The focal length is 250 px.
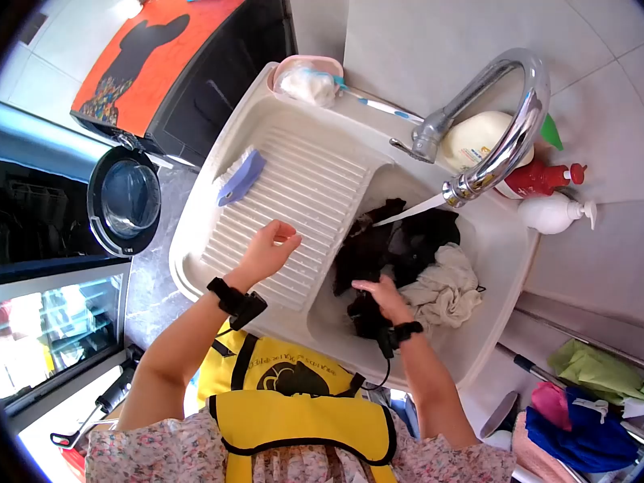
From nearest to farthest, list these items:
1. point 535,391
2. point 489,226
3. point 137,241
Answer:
point 535,391 < point 489,226 < point 137,241

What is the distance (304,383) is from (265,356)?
7.9 centimetres

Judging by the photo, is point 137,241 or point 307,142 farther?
point 137,241

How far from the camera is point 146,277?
1233 mm

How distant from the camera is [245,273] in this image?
34.8 centimetres

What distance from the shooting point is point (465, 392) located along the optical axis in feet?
1.65

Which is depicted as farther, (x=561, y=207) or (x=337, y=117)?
(x=337, y=117)

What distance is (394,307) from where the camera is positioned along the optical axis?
47.1 centimetres

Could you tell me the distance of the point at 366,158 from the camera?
1.754ft

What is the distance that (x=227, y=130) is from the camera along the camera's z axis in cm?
46.4

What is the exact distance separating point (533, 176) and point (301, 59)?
1.672ft

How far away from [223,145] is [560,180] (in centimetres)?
64.9

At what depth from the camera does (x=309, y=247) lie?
0.52 metres

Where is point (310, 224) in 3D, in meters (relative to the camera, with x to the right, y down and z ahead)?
(-0.025, -0.036, 0.523)

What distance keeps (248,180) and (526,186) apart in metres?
0.56

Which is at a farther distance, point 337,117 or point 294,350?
point 337,117

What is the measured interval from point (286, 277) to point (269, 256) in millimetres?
154

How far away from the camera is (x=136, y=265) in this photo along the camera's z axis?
1.25 m

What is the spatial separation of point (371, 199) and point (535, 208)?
42.7 centimetres

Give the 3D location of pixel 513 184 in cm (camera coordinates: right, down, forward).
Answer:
(37.6, -11.4, 37.2)

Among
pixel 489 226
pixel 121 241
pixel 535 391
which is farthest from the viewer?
pixel 121 241

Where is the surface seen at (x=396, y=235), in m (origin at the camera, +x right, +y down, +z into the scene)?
(0.197, -0.016, 0.635)

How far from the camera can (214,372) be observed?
38.2 centimetres
